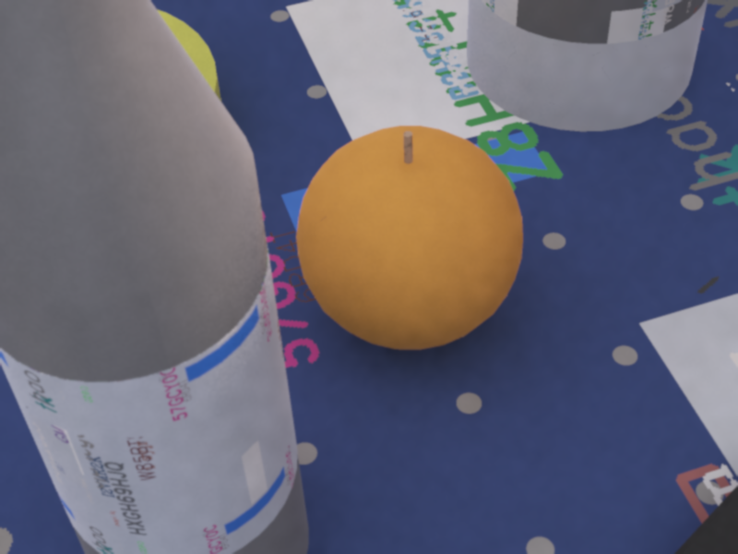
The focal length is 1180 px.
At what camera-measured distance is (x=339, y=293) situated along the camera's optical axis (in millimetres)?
341

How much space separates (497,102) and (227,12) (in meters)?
0.126

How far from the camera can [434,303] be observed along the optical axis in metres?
0.335

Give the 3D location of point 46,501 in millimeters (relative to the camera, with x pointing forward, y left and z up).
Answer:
(342, 93, -65)

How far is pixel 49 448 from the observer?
255mm

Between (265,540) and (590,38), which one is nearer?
(265,540)

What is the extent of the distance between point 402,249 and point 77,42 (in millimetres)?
156

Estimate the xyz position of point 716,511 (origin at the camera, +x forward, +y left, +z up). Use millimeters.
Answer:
(320, -94, -63)

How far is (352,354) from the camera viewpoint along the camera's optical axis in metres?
0.373

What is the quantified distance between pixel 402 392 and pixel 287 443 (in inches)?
3.34

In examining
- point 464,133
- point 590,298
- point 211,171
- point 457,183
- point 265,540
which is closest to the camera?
point 211,171

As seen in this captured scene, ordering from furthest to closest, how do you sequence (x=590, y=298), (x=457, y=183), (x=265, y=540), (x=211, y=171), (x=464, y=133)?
(x=464, y=133), (x=590, y=298), (x=457, y=183), (x=265, y=540), (x=211, y=171)

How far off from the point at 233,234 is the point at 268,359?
0.144 feet

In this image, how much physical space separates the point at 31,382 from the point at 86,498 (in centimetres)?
4.2

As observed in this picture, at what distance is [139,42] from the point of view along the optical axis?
0.642ft

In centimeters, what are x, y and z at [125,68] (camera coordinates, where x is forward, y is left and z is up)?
(19.4, 4.0, 3.4)

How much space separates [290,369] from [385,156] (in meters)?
0.076

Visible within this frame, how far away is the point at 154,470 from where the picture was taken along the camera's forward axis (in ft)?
0.819

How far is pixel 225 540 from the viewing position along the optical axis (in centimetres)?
27.9

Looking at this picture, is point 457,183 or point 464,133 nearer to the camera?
point 457,183

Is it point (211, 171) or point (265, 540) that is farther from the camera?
point (265, 540)

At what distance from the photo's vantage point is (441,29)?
483mm

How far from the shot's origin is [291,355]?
374mm
